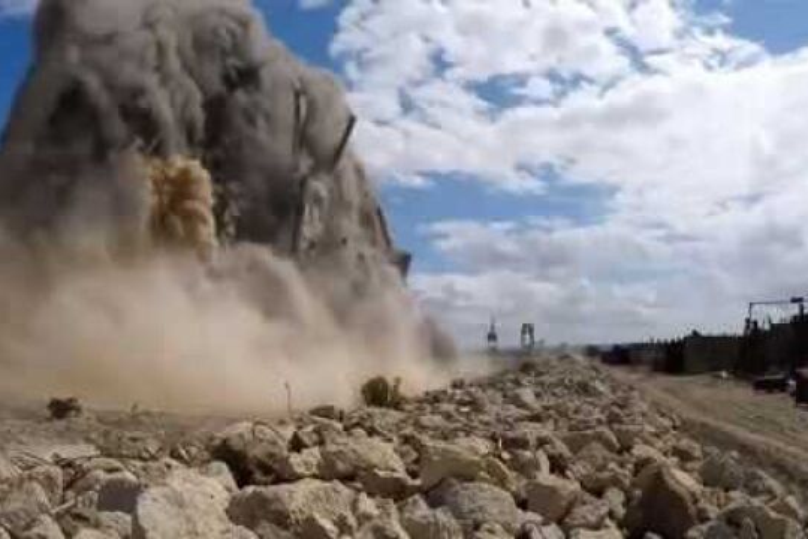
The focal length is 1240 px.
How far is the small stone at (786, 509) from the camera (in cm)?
943.0
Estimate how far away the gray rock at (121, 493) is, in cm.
646.1
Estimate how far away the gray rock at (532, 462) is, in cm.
913.3
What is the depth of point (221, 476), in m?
7.580
